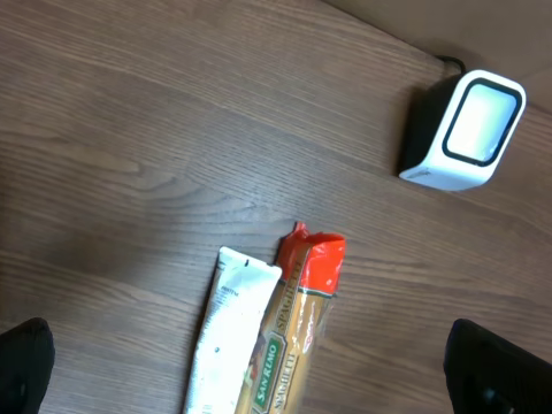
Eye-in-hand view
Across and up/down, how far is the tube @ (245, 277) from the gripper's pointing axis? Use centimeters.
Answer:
right by 0.2 / down by 15.9
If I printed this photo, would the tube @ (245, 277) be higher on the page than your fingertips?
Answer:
yes
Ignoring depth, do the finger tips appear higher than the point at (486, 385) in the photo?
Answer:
yes
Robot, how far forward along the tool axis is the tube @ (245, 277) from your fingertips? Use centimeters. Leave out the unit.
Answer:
24.0
